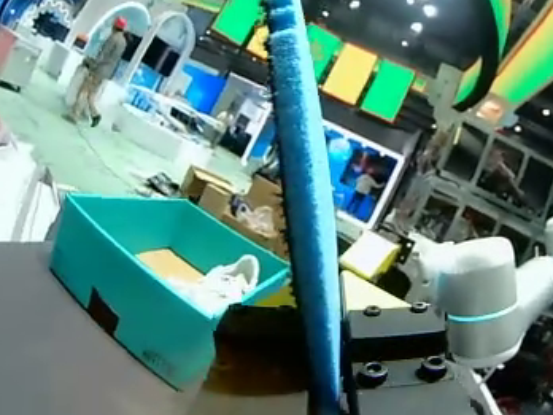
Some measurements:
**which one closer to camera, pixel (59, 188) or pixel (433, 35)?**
pixel (59, 188)

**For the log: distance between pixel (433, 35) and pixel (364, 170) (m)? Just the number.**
3.52

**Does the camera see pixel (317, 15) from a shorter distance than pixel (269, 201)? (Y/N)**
N.

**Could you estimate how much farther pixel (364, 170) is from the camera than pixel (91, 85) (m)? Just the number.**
2.60

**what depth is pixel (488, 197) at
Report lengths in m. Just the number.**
1.96

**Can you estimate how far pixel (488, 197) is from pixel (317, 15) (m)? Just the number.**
7.39

